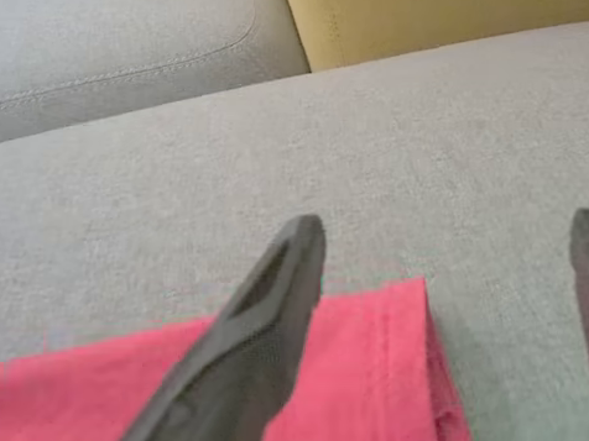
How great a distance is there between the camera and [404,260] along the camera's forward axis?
24.0cm

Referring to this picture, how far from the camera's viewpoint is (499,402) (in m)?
0.184

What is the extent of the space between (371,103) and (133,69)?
0.308 m

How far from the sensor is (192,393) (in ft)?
0.259

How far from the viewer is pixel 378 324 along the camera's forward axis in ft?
0.645

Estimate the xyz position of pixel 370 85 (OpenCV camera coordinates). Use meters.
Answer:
(0.047, -0.084, 0.378)

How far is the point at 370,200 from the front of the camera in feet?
0.896

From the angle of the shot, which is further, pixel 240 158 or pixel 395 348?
pixel 240 158

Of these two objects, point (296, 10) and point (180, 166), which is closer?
point (180, 166)

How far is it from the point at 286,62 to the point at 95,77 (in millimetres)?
171

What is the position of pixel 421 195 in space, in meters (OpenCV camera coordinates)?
(0.056, -0.011, 0.268)

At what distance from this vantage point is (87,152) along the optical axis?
0.379 metres

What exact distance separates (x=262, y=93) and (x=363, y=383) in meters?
0.263

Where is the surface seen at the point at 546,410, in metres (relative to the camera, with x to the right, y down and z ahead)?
(0.076, 0.059, 0.177)

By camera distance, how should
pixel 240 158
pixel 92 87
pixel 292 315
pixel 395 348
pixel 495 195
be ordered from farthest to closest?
pixel 92 87, pixel 240 158, pixel 495 195, pixel 395 348, pixel 292 315

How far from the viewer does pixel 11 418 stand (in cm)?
20.9

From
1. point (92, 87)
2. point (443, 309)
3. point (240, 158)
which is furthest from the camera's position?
point (92, 87)

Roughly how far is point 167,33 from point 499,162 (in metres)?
0.422

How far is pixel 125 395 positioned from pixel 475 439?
10.7 cm

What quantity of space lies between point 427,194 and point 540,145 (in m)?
0.065

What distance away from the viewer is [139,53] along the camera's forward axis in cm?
59.5

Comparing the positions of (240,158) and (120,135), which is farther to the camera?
(120,135)

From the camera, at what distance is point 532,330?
20.0 cm
